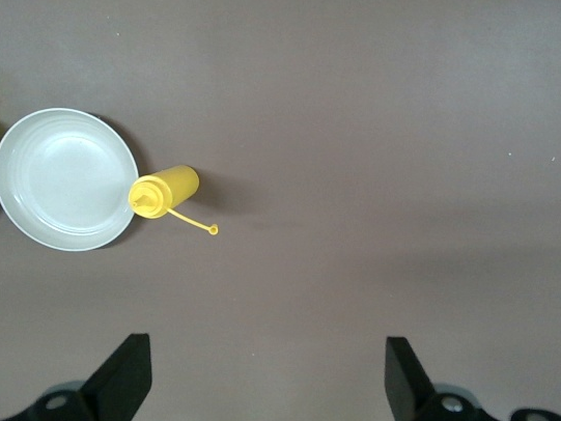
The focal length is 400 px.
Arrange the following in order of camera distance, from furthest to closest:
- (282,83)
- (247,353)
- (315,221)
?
(247,353) > (315,221) > (282,83)

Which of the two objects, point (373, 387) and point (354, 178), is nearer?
point (354, 178)

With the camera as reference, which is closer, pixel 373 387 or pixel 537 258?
pixel 537 258

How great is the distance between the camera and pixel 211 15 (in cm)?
52.9

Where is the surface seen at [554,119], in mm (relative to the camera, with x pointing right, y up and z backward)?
(388, 129, -544)

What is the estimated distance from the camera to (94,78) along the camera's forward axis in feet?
1.81

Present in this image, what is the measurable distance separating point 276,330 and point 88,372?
30.8 centimetres

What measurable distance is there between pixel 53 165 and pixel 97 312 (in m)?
0.23

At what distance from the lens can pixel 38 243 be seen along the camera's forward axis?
0.61m

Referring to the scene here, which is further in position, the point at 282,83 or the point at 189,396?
the point at 189,396

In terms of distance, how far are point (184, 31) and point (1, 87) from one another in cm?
26.5

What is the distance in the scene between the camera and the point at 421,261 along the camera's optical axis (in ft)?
1.95

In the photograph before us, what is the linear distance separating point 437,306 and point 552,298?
0.592 feet

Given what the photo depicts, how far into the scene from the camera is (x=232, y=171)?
0.57 meters

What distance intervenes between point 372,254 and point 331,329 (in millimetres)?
135

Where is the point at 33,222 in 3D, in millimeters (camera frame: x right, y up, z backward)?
(-352, -17, -585)

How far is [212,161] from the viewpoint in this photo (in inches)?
22.48

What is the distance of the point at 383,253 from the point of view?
23.38 inches

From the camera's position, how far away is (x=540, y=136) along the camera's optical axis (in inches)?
21.66

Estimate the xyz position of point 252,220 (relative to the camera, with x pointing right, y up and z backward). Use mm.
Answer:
(-40, -14, -588)

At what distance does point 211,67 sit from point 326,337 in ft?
1.42

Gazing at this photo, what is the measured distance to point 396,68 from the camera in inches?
21.13

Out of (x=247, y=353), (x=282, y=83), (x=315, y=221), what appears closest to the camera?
(x=282, y=83)
